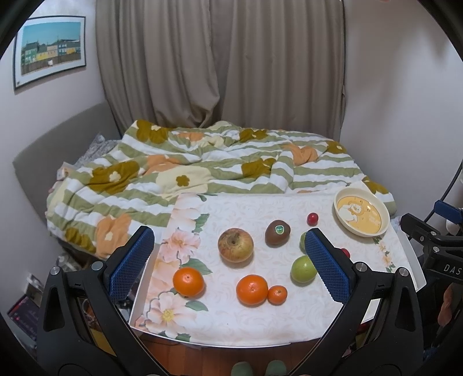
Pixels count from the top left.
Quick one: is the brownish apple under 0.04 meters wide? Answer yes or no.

no

